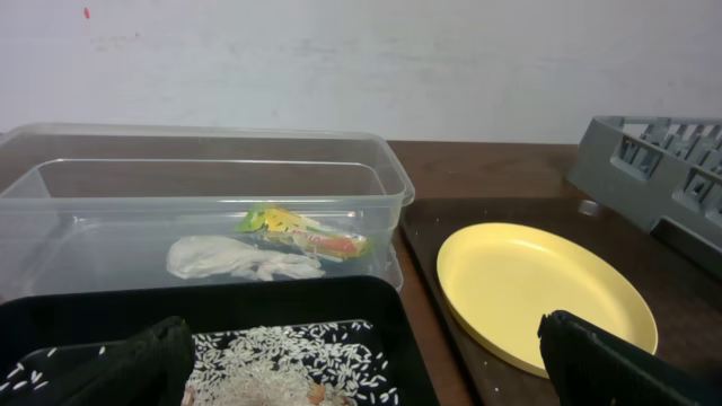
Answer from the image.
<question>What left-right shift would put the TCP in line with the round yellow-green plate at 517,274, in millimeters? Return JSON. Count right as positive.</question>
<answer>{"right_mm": 152}</answer>
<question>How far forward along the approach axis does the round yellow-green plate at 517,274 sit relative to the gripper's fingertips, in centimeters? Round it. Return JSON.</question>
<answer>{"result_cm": 22}</answer>
